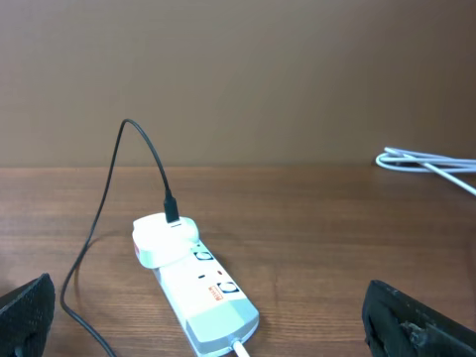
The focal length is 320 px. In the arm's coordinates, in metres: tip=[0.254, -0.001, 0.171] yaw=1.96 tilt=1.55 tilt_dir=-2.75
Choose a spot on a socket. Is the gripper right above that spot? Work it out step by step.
Socket: pixel (196, 288)
Where the gripper would land: below the picture
Offset right in the picture ≈ -0.015 m
Offset up in the picture ≈ 0.163 m
Picture right, in the arm's axes = (cos(yaw), sin(yaw)) = (cos(1.96), sin(1.96)) = (-0.379, 0.925)
Picture up, in the arm's axes = (-sin(yaw), cos(yaw)) = (-0.925, -0.379)
Move = offset right × picture right + offset up × picture up = -0.015 × (-0.379, 0.925) + 0.163 × (-0.925, -0.379) = (-0.145, -0.076) m
New position = tip + move = (0.254, -0.001) + (-0.145, -0.076) = (0.109, -0.077) m
Length of the move = √((-0.145)² + (-0.076)²) = 0.164 m
Lined up (within 0.02 m)? 0.164 ≥ 0.02, so no
